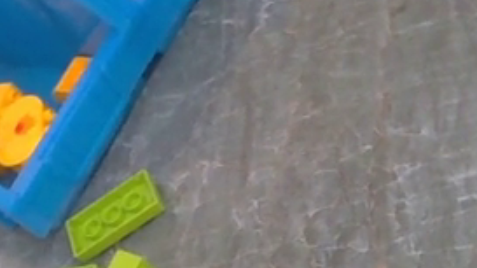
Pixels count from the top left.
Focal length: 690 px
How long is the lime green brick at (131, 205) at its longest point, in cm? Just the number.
6.6
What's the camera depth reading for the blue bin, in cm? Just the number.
48.9
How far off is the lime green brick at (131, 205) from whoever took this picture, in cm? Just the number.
43.6
